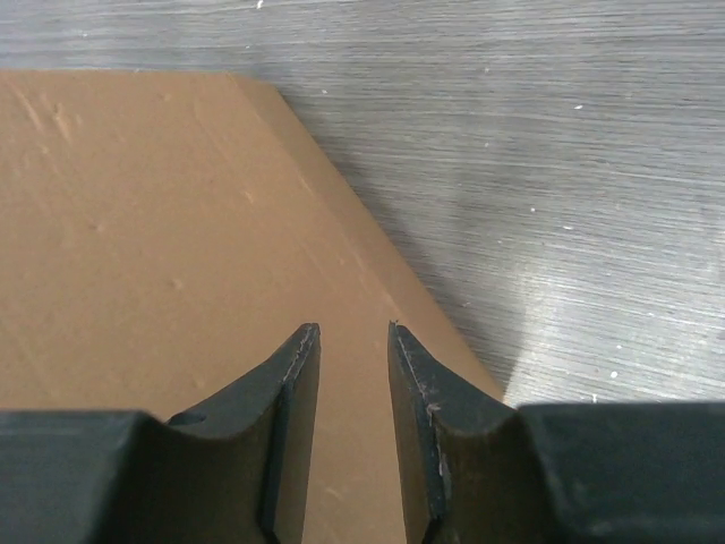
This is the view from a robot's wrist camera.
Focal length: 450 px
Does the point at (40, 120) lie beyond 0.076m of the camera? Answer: Yes.
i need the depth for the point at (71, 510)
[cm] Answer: Around 3cm.
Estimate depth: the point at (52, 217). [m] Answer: Around 0.15m.
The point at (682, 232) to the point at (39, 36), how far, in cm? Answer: Around 53cm.
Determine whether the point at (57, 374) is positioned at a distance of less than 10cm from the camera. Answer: No.
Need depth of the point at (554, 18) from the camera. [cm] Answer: Around 23cm.
